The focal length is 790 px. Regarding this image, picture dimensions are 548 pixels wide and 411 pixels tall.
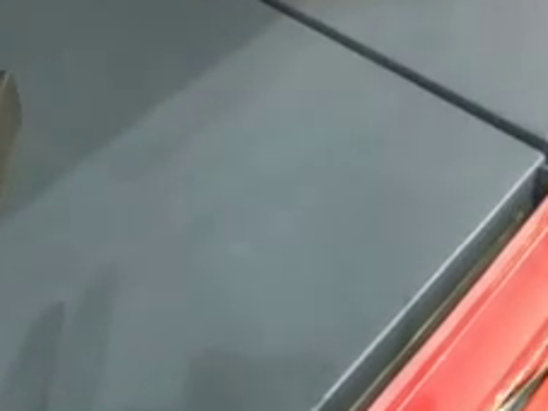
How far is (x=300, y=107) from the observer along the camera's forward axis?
0.865 ft

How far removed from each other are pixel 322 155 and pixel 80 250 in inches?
3.12

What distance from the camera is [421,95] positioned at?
26.7 centimetres

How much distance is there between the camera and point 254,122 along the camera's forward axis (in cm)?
25.9

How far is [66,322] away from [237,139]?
3.16 inches

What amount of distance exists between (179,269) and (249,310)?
0.077 feet

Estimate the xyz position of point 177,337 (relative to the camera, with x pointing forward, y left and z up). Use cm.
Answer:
(20.9, 2.5, -3.4)

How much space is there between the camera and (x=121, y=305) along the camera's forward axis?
215mm

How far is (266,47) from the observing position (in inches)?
11.10

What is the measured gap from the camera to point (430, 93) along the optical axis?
10.55 inches

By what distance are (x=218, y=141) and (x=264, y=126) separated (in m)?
0.016

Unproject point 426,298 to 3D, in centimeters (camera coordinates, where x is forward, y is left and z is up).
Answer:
(21.8, -4.1, -2.5)

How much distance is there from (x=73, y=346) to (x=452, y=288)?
0.104m

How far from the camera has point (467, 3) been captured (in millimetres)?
298

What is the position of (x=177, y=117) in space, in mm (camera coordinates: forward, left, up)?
(260, 32, 29)

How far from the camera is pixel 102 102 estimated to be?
0.264 metres

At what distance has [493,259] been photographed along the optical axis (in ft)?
0.752

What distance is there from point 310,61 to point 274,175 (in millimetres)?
54
